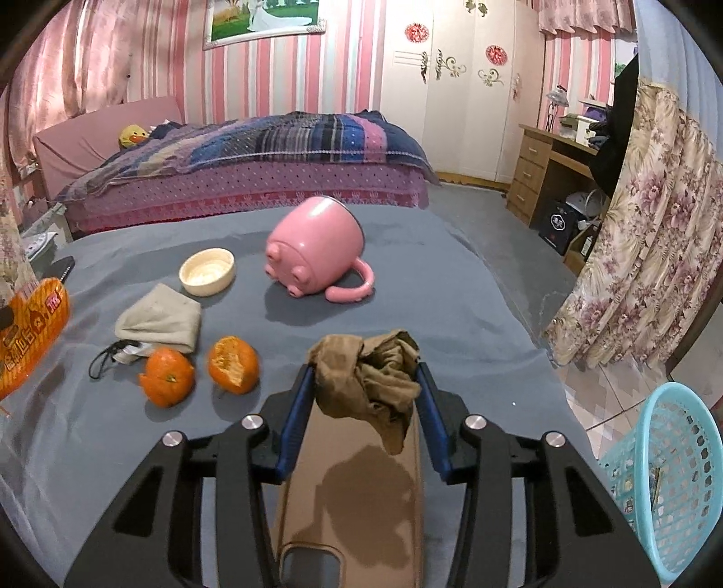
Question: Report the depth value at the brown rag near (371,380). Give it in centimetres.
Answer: 9.9 cm or so.

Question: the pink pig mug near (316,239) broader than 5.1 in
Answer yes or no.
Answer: no

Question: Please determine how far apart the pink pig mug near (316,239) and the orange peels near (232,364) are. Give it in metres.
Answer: About 0.116 m.

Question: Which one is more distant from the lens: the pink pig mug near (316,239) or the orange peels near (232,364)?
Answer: the pink pig mug

